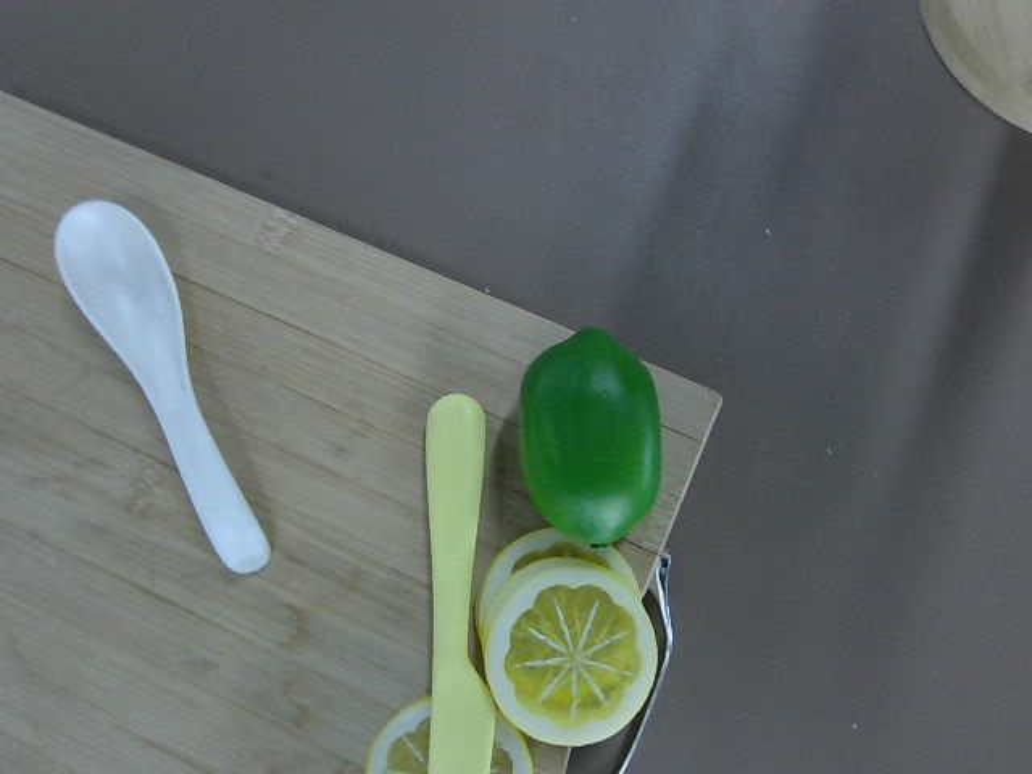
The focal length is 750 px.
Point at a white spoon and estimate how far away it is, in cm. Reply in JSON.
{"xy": [113, 266], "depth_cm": 28.0}
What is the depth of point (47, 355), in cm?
29.1
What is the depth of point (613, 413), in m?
0.235
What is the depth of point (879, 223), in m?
0.306
